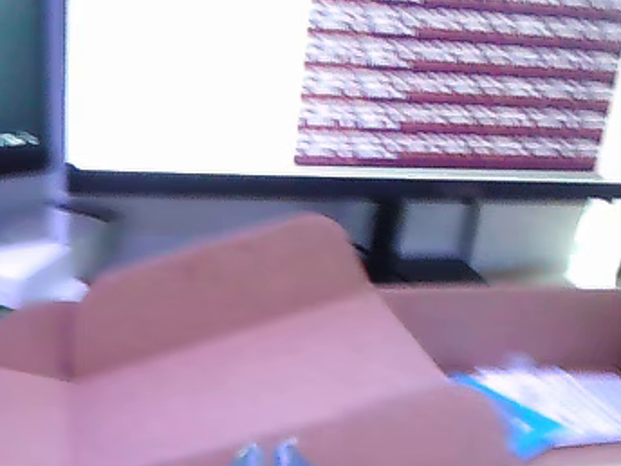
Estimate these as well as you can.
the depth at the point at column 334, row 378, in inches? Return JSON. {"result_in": 17.6}
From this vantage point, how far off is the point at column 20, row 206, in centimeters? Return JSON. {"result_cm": 60.7}
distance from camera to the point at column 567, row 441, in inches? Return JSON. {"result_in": 19.9}
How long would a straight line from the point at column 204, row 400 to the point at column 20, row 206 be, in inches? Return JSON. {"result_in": 9.9}
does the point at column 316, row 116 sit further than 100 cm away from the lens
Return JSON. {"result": false}
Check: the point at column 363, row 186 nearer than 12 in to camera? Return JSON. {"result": false}
